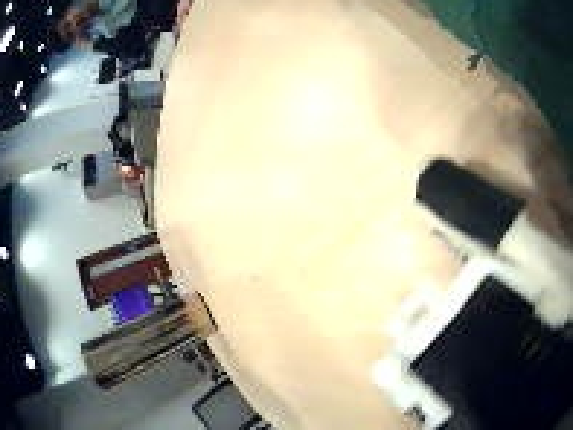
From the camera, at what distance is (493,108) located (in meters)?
0.046

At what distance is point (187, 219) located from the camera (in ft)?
1.159

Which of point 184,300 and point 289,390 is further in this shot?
point 184,300

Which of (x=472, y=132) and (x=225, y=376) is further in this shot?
(x=225, y=376)

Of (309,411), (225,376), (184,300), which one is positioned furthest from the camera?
(225,376)

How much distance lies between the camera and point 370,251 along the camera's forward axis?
0.101 meters

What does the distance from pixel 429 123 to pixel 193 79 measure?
263mm

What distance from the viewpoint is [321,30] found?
91 millimetres

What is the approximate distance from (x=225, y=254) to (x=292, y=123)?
0.180 m

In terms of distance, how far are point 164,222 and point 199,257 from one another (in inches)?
11.36

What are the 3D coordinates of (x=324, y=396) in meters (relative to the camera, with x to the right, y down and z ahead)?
(0.027, 0.191, 0.189)

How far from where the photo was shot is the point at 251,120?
0.152 metres

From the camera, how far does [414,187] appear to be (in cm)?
7.6

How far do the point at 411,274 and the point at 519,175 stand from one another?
0.061 m

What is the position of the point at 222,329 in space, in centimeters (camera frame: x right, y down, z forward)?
(-13.4, 21.9, 40.7)

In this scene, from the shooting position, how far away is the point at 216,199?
0.764ft

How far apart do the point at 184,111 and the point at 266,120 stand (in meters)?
0.189

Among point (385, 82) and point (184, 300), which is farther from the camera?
point (184, 300)

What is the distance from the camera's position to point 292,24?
0.105 meters

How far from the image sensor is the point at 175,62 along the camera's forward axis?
11.08 inches

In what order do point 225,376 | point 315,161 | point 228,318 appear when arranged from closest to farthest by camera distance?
point 315,161 → point 228,318 → point 225,376

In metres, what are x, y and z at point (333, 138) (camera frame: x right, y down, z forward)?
(0.021, -0.038, 0.102)

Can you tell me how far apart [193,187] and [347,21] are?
0.861 ft
